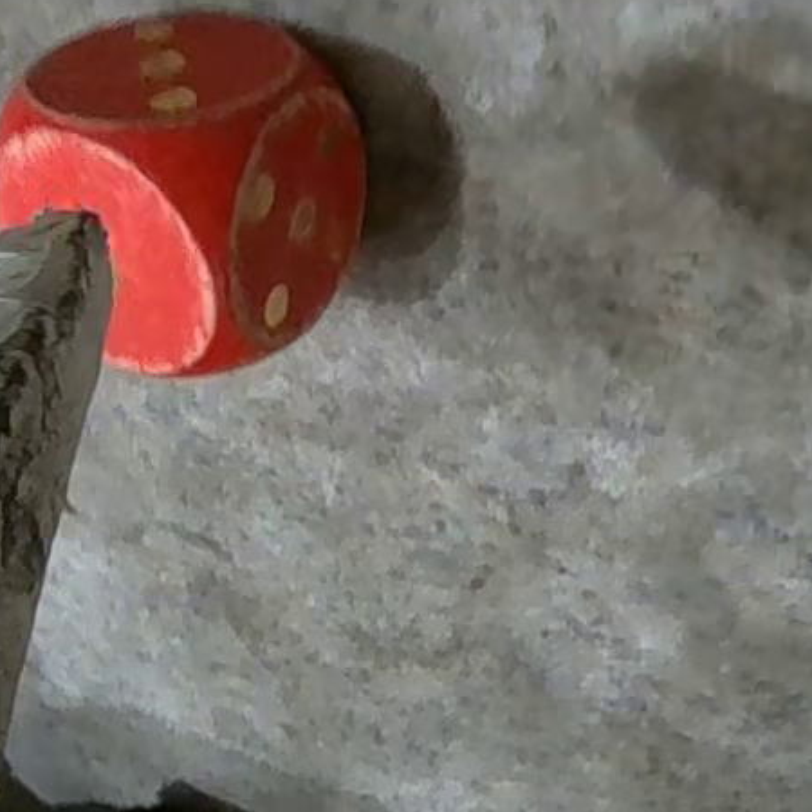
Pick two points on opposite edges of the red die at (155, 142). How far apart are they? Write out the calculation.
Physical size: about 6.4 cm
Edges: (68, 42), (311, 323)
Size in pixels = sqrt((311 - 68)^2 + (323 - 42)^2) = 371 px
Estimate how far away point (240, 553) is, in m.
0.31
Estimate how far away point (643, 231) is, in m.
0.20
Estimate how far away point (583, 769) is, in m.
0.30
